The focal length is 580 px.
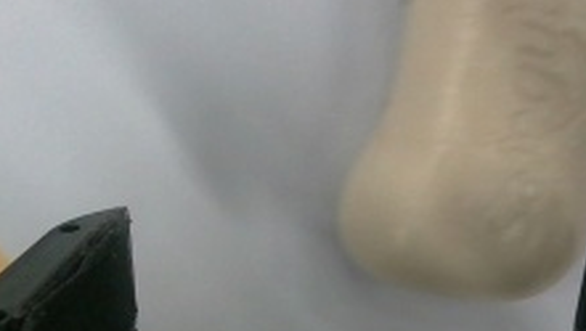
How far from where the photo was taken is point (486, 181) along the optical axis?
0.348ft

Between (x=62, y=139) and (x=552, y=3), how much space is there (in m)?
0.109

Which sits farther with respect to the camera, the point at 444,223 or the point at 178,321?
the point at 178,321

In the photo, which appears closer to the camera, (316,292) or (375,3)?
(375,3)

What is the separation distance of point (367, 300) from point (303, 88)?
5.8cm

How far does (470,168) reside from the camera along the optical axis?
0.106 m

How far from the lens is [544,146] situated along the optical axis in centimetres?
10.5

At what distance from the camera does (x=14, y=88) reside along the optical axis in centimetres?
13.7

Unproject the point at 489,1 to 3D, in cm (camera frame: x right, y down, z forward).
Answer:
(3.3, -2.7, 9.9)

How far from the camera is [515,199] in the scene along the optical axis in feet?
0.350

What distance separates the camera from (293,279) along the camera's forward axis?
14.8 cm

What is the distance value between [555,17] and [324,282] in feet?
0.270

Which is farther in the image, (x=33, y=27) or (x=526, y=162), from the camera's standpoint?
(x=33, y=27)

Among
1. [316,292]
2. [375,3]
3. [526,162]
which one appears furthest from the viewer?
[316,292]

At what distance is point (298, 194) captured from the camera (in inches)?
5.58

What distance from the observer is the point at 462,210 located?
0.108 m

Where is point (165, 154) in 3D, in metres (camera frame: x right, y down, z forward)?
(-0.031, -0.002, 0.140)

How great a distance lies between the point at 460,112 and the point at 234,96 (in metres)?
0.054

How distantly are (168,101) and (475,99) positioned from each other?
7.0cm

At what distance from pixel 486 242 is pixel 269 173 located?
0.054 m

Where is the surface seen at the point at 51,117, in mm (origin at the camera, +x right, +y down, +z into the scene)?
(-57, -11, 138)

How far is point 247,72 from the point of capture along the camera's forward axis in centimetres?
13.4

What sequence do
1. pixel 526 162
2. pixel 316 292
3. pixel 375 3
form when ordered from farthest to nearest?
1. pixel 316 292
2. pixel 375 3
3. pixel 526 162
